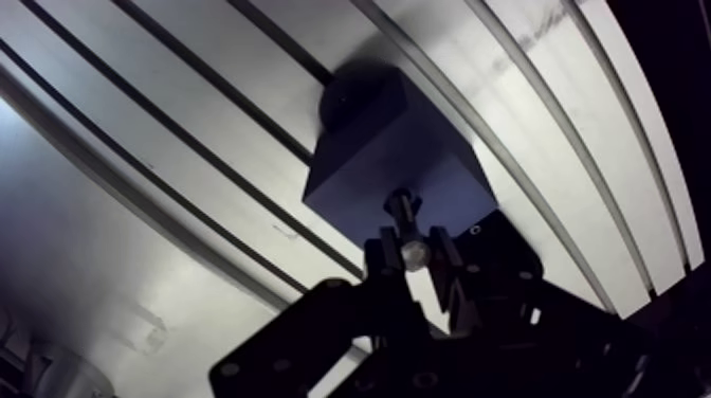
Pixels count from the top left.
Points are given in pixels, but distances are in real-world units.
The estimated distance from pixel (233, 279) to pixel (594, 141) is 31 centimetres.
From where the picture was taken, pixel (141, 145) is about 28 centimetres away.
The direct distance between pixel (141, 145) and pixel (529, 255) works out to 31 centimetres.
